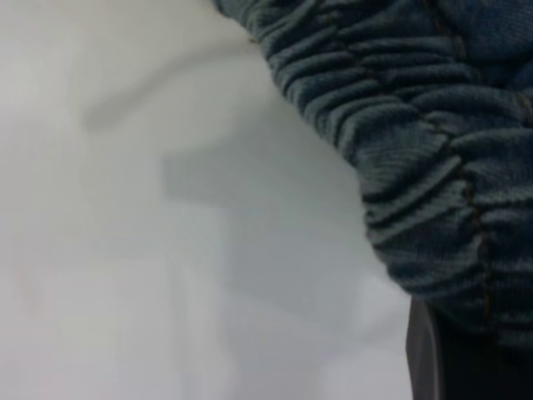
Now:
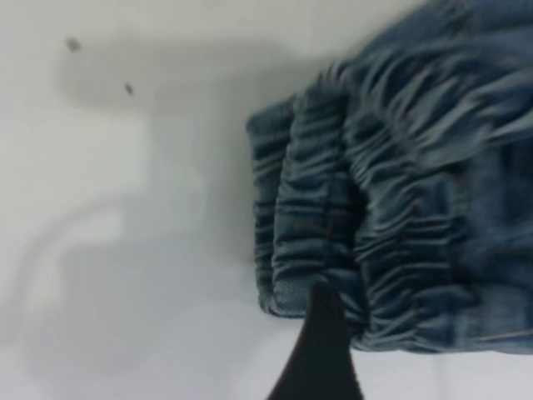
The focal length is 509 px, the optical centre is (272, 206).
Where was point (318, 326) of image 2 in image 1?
on the gripper
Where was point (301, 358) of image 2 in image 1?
on the gripper
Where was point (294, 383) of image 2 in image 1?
on the gripper
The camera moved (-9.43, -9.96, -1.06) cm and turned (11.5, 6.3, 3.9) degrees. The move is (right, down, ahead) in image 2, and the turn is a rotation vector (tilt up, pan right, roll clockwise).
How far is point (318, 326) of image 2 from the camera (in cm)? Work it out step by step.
Same point in image 1: it moves with the camera, so can't triangulate
Depth by eye ~ 10.3 cm
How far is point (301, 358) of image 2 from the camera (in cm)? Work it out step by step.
Same point in image 1: it moves with the camera, so can't triangulate
Depth by eye ~ 9.2 cm
